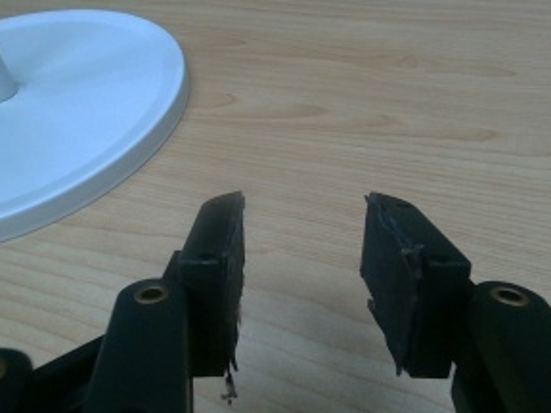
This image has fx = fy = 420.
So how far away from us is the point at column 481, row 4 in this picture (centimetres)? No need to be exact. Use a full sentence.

The distance from the camera to the point at column 481, row 4 is 29 centimetres.

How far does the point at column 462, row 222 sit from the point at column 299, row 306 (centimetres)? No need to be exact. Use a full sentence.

distance from the point at column 299, row 306 to the point at column 462, row 222 is roughly 8 centimetres

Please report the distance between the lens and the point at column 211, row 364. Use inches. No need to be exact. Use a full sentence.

The z-distance from the camera to the point at column 211, row 364 is 3 inches.

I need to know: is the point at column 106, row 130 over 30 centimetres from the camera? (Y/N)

N

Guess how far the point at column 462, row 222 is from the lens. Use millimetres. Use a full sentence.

From the lens, the point at column 462, row 222 is about 169 millimetres away.

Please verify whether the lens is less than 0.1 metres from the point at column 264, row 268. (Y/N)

N

